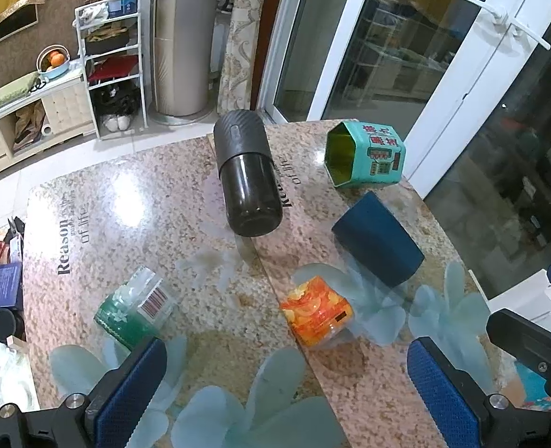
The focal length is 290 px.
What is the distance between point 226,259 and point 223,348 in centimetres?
11.0

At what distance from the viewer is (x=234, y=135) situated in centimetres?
37.4

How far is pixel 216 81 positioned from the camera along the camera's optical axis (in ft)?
5.778

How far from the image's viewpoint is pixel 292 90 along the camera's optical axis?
5.847 feet

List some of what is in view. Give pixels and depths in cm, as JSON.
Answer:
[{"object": "green jar", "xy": [135, 306], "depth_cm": 23.8}, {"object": "dark blue cup", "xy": [376, 239], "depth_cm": 34.4}, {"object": "granite table", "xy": [118, 206], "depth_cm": 36.7}, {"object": "teal hexagonal tin", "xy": [366, 155], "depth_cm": 38.6}, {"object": "black cylinder", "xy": [247, 183], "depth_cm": 33.8}, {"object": "orange jar", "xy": [317, 311], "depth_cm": 26.6}]

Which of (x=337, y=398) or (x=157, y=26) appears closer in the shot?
(x=337, y=398)

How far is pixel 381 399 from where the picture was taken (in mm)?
279

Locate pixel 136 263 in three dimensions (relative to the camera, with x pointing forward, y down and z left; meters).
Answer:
(0.326, 0.044, 0.172)

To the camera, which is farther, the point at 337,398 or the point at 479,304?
the point at 479,304

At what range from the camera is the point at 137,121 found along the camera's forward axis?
1.588 metres

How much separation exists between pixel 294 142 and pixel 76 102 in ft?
4.844

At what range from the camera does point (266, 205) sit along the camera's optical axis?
33.1 cm

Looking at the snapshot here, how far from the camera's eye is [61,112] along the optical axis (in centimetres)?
122.9

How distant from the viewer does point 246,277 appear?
34.2 centimetres

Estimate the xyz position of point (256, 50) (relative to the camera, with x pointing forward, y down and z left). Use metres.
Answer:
(1.438, -0.992, 0.118)

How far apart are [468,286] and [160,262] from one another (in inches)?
18.53

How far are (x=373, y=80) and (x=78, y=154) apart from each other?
2107 millimetres

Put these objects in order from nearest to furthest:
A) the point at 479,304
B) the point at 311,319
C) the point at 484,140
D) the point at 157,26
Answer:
the point at 311,319 → the point at 479,304 → the point at 484,140 → the point at 157,26
